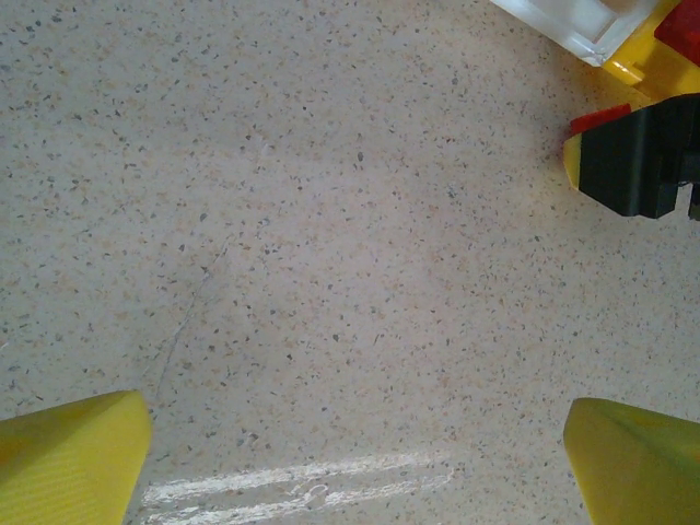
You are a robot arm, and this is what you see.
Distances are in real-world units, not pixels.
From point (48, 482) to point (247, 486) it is 179 millimetres.
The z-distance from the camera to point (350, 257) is 245 millimetres.
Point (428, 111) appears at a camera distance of 265 millimetres.
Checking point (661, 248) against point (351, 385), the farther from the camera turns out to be point (661, 248).
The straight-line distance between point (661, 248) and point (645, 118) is 157 millimetres.
